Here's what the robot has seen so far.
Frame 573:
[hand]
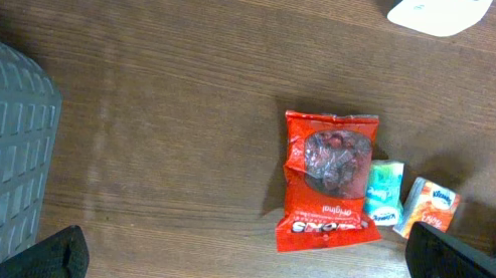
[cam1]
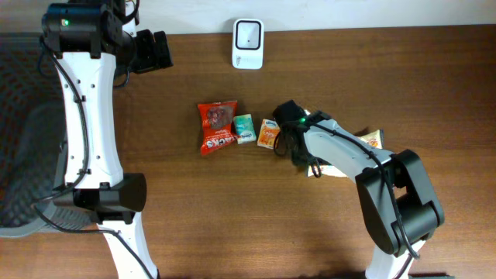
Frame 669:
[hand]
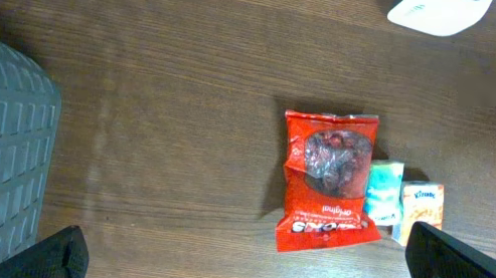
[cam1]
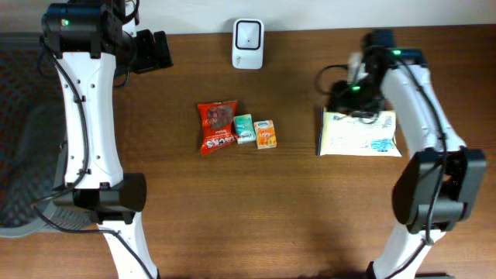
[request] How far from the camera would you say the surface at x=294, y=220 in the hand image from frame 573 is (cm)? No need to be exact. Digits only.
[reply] 37
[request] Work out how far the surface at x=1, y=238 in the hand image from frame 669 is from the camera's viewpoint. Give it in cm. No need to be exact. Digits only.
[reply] 26
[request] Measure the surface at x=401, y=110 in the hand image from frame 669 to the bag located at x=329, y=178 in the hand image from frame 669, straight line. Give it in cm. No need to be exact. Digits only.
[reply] 13
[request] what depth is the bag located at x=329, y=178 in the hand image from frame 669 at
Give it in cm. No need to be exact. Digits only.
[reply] 37
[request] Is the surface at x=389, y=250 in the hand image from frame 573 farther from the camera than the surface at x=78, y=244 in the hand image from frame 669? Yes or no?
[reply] yes
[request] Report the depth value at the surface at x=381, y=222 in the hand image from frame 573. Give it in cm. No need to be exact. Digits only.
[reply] 38
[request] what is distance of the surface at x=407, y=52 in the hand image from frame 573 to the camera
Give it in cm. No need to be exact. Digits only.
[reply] 40
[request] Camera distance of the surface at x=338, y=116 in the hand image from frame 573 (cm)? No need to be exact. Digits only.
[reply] 40
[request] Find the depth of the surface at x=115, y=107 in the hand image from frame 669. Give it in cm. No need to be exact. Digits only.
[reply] 38
